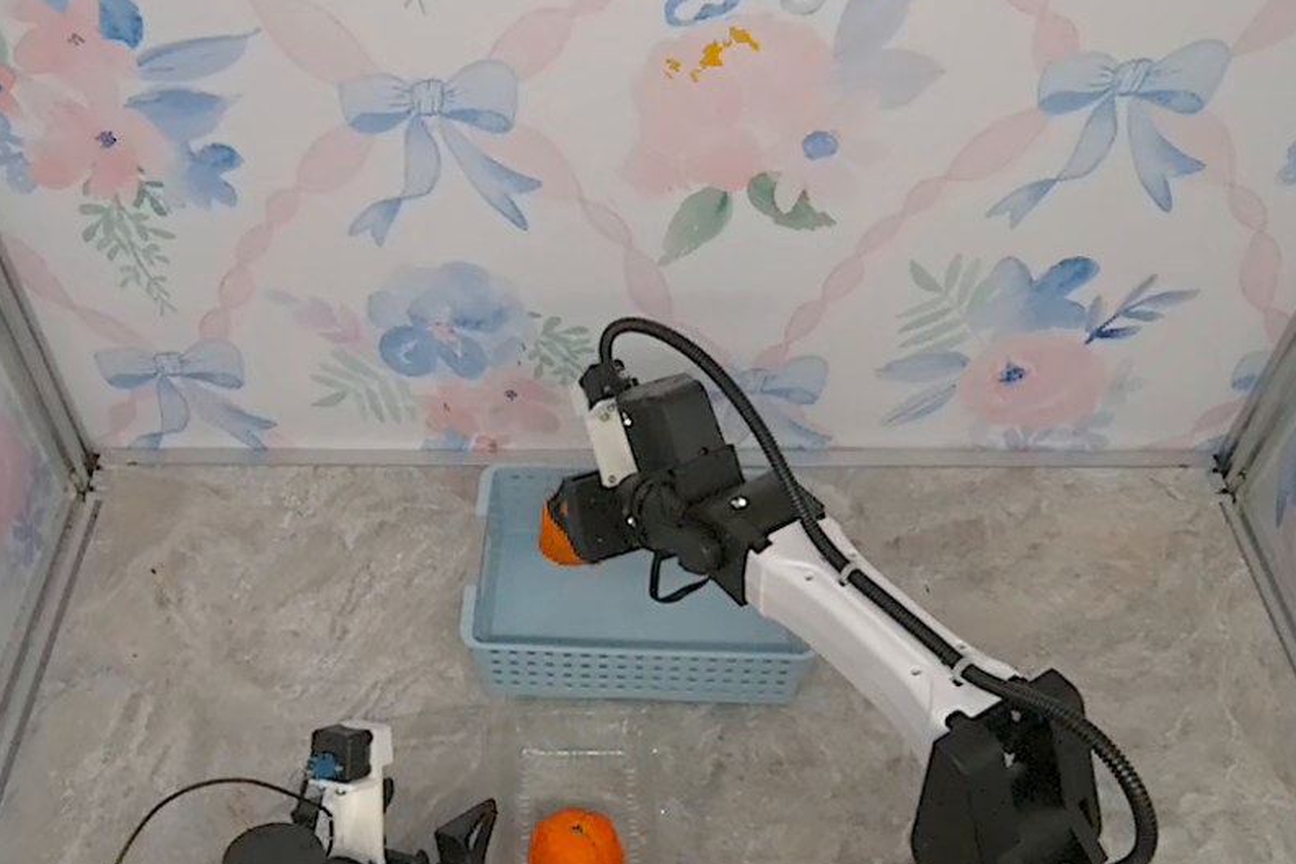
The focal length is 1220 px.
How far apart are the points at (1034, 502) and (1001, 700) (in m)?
0.606
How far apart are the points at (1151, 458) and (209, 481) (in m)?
0.965
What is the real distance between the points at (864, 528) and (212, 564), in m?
0.625
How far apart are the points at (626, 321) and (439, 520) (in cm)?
41.2
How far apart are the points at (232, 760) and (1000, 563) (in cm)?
72.0
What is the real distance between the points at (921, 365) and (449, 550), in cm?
49.3
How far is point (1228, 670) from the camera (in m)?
1.074
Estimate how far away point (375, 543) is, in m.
1.169
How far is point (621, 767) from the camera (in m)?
1.013
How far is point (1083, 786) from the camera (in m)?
0.681
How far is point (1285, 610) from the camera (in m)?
1.176
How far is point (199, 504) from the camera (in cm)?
119.8
